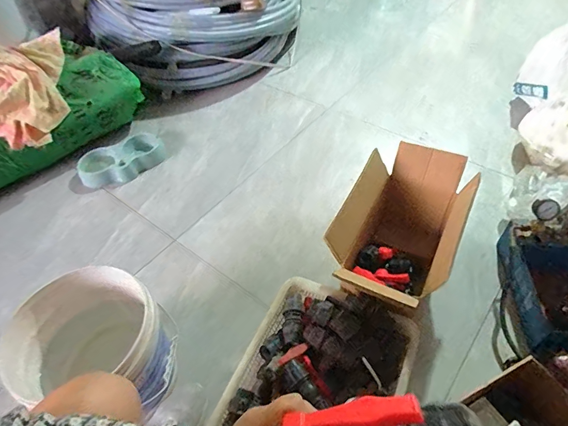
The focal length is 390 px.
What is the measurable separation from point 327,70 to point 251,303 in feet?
3.924

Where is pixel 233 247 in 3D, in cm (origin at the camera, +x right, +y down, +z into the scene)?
(-14.6, 10.0, 112.9)

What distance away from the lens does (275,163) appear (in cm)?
136.1

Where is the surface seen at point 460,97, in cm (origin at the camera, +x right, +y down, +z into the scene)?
(71.0, -46.4, 155.7)

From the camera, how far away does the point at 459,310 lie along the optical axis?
0.971 m

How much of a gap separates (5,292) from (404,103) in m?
1.487

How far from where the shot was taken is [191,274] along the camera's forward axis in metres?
1.068

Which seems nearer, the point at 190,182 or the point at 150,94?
the point at 190,182

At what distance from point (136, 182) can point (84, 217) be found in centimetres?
19.8

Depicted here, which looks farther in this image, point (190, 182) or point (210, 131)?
point (210, 131)

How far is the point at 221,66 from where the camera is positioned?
1.639m

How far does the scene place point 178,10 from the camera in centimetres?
151.6

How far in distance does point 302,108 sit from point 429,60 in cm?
71.2

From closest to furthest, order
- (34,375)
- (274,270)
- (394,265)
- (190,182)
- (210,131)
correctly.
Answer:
1. (34,375)
2. (394,265)
3. (274,270)
4. (190,182)
5. (210,131)

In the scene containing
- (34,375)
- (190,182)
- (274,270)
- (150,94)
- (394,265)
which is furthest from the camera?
(150,94)

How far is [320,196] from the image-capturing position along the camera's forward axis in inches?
48.35

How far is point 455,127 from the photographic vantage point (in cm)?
141.5

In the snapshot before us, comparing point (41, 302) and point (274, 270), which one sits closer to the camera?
point (41, 302)

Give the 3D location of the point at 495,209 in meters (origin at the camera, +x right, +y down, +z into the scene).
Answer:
(0.636, -0.010, 1.167)

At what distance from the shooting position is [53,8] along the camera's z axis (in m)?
2.011

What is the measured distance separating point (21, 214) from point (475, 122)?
156.2 cm

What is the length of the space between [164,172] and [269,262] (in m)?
0.522

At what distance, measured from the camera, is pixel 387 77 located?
1723 mm
